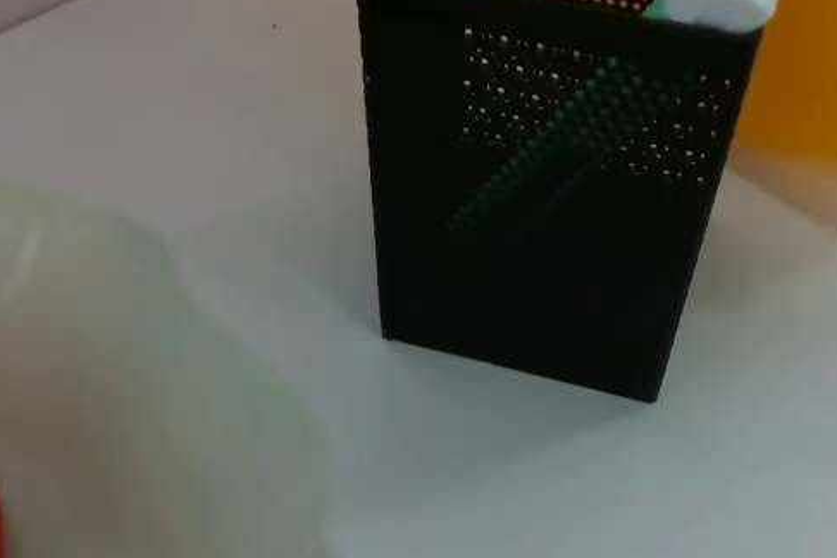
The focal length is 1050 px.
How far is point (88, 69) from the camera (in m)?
0.327
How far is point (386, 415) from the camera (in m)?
0.250
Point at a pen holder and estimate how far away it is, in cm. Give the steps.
Pixel: (550, 135)
Opposite edges: (365, 90), (714, 190)
Span in pixels = sqrt((714 - 365)^2 + (190 - 90)^2) = 363 px
Real span ≈ 6.9 cm
Distance = focal length * real span / span in pixels = 1050 * 6.9 / 363 = 20.0 cm
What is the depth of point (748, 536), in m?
0.232
